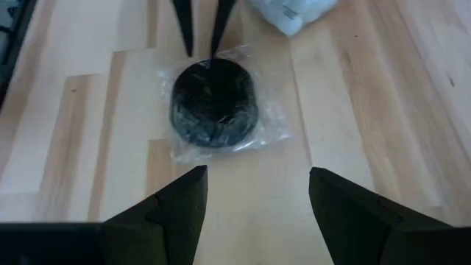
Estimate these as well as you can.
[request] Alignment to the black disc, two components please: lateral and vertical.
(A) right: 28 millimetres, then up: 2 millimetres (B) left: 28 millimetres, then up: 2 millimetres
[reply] (B)
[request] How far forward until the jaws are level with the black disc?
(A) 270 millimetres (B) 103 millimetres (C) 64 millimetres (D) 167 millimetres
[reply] (B)
